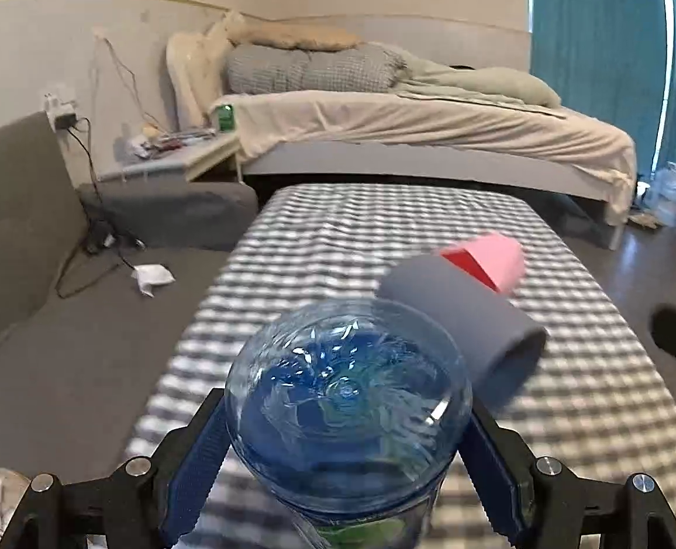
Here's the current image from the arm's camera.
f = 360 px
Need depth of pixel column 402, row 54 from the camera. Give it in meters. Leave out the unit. 1.698
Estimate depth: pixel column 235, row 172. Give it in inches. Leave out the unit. 56.0
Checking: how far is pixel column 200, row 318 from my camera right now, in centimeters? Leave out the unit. 28.2
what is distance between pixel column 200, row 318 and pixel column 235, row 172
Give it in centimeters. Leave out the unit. 127.1
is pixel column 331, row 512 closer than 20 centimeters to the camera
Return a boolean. true
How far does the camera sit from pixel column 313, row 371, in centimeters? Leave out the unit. 9.9
